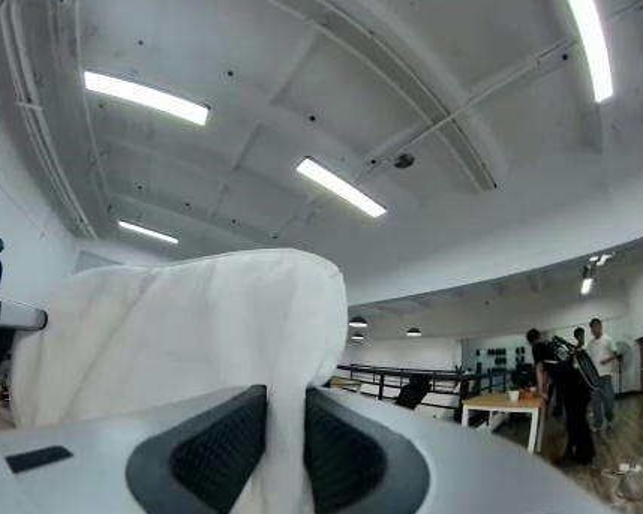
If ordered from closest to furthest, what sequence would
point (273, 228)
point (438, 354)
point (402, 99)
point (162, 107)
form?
point (162, 107), point (402, 99), point (273, 228), point (438, 354)

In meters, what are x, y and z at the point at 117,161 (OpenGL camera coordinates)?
(-3.578, 1.859, -2.966)

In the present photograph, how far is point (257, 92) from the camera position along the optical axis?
2191 mm

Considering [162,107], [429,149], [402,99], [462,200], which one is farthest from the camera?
[462,200]

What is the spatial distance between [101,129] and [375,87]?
13.092ft

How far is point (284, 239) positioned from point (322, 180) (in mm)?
3123

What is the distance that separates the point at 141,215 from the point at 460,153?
5999 millimetres

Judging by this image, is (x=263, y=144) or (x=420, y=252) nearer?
(x=263, y=144)

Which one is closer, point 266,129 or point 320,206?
point 266,129

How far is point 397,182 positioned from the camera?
326.4 centimetres

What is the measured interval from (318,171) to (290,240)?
3207mm

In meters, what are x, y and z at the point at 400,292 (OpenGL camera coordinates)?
(1.236, -0.540, -3.459)

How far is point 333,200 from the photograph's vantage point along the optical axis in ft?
12.858

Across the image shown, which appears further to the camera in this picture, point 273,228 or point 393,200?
point 273,228

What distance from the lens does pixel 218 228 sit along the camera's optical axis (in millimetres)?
4532

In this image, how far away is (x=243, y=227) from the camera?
4894mm

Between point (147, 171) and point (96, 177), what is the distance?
110.5cm

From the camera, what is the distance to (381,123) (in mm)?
2493

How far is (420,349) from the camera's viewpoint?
5.770 m

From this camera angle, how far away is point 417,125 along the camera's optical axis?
2425 mm

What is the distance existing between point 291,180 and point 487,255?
2.974m

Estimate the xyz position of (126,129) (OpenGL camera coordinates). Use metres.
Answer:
(-2.845, 2.048, -2.456)

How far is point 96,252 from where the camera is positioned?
11.870 feet
